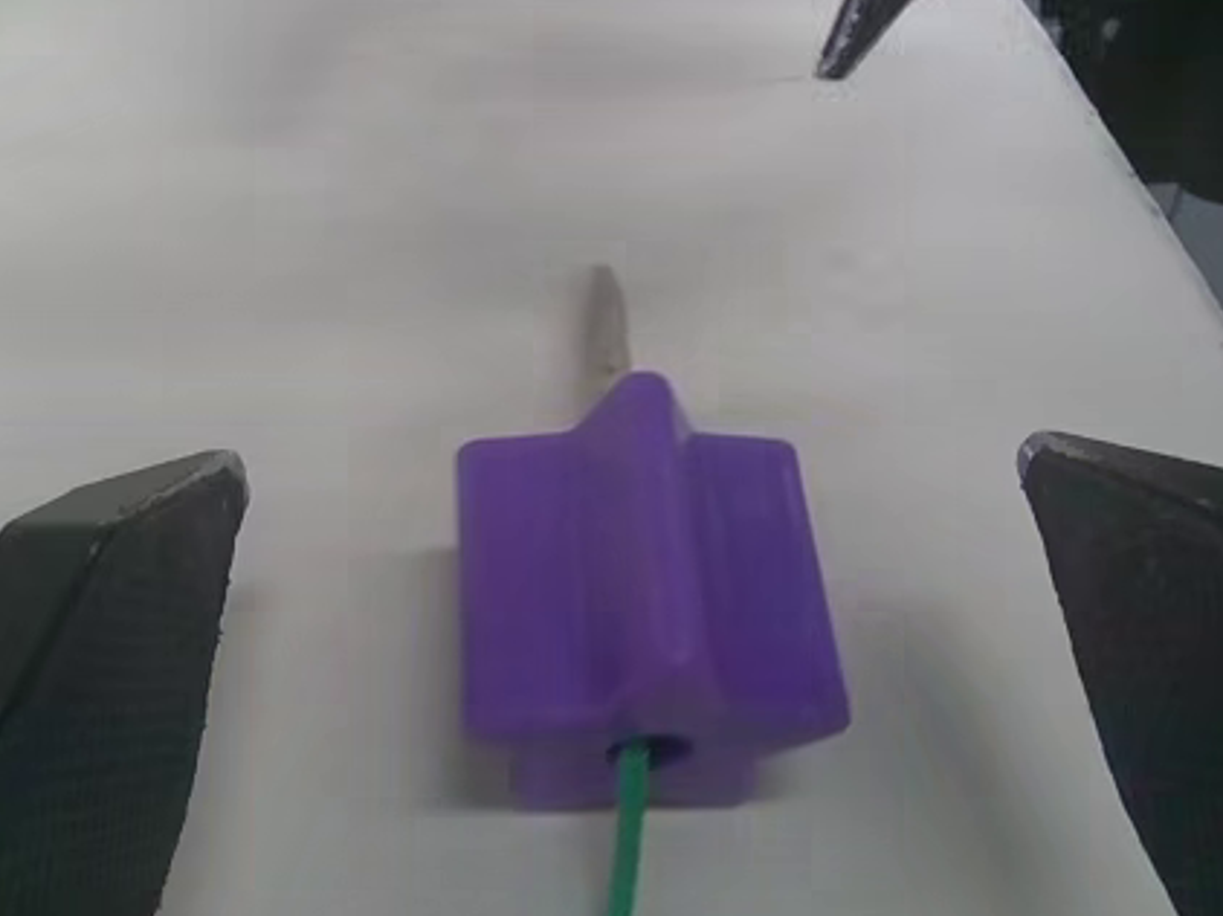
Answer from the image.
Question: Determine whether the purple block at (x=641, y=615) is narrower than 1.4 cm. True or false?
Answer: false

